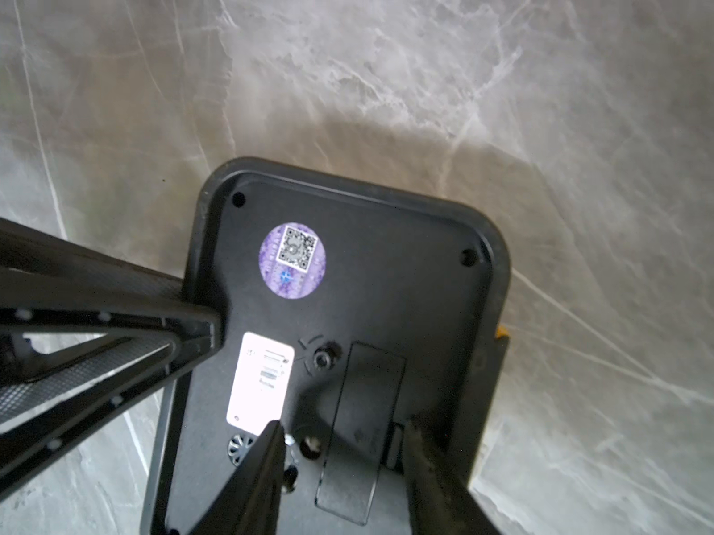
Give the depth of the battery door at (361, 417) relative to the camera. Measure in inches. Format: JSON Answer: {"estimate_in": 4}
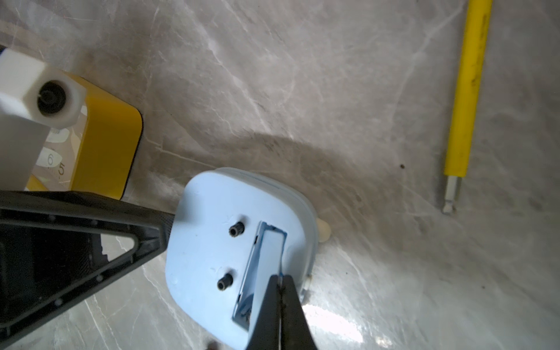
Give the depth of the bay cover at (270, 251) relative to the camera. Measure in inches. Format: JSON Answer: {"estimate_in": 4}
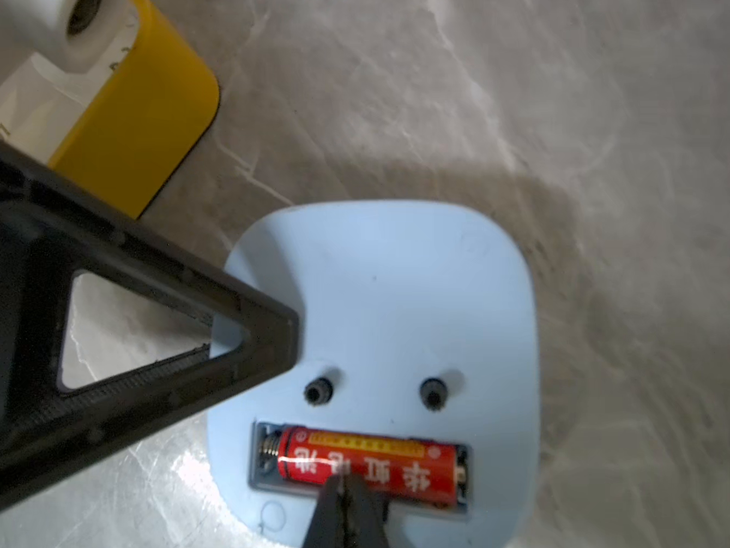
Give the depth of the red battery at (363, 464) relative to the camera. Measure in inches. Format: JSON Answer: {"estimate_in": 4}
